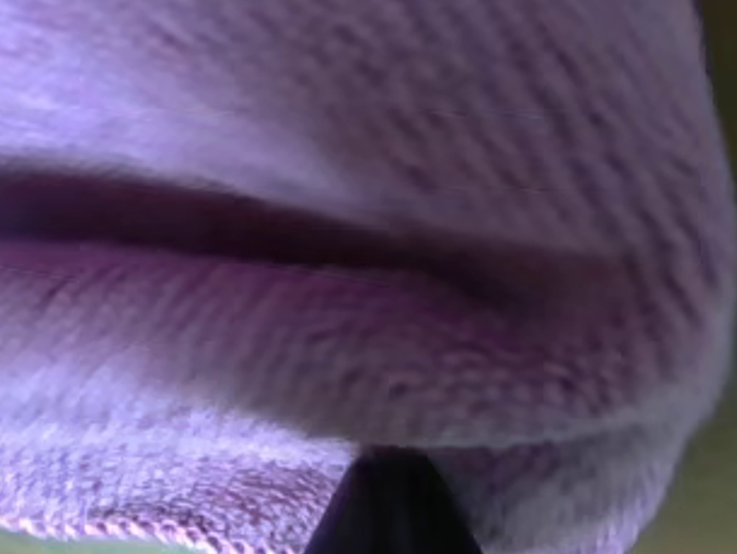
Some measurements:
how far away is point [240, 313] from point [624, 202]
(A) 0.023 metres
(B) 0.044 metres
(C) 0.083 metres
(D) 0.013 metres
B
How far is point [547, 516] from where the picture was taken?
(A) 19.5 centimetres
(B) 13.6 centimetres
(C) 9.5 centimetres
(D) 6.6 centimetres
C
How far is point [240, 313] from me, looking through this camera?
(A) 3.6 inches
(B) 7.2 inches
A
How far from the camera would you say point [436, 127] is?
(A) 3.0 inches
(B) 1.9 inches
A
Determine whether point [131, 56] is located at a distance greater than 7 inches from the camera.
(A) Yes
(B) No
B
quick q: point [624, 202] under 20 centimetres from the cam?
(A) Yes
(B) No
A
